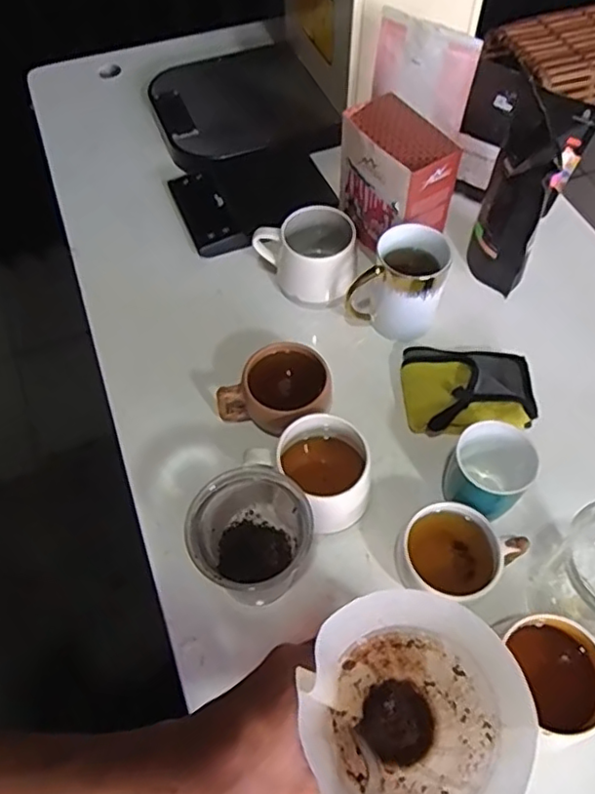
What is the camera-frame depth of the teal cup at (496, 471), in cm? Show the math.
Opposite edges: (511, 425), (473, 508)
True size parallel to the image plane: about 7.8 cm
Size in the image = sqrt((511 - 473)^2 + (508 - 425)^2) = 91 px
Focal length: about 610 px
Distance = focal length * true size / size in the image = 610 * 7.8 / 91 = 52.3 cm
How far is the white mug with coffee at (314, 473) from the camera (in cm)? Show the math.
Opposite edges: (284, 430), (365, 510)
True size parallel to the image plane: about 10.0 cm
Size in the image = sqrt((365 - 284)^2 + (510 - 430)^2) = 114 px
Distance = focal length * true size / size in the image = 610 * 10.0 / 114 = 53.5 cm
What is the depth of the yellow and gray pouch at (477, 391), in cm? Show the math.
Opposite edges: (401, 391), (533, 391)
True size parallel to the image plane: about 12.8 cm
Size in the image = 533 - 401 = 132 px
Distance = focal length * true size / size in the image = 610 * 12.8 / 132 = 59.2 cm
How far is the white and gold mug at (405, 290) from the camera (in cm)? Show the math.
Opposite edges: (438, 230), (377, 332)
True size parallel to the image plane: about 11.9 cm
Size in the image = sqrt((438 - 377)^2 + (332 - 230)^2) = 119 px
Distance = focal length * true size / size in the image = 610 * 11.9 / 119 = 61.0 cm
